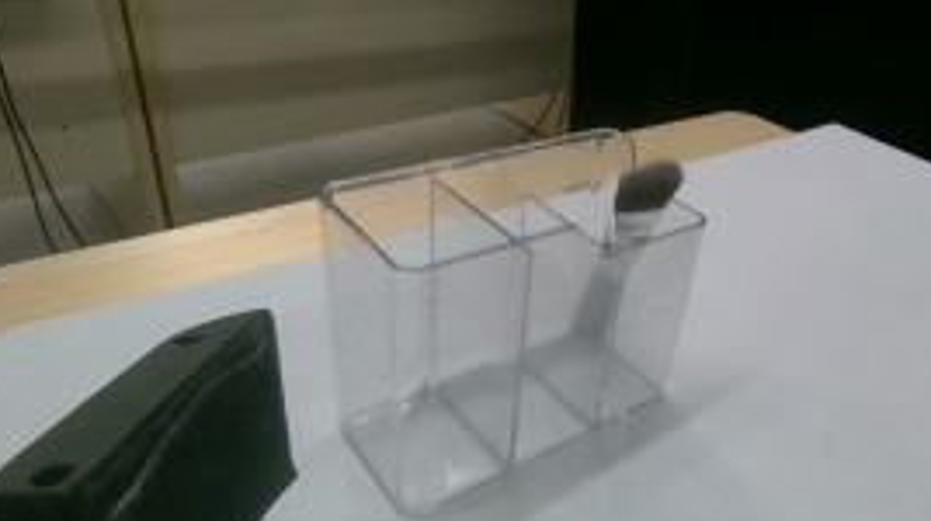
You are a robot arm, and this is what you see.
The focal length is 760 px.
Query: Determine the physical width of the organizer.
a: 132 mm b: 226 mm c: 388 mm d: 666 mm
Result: a: 132 mm
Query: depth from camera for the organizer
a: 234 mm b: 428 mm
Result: a: 234 mm
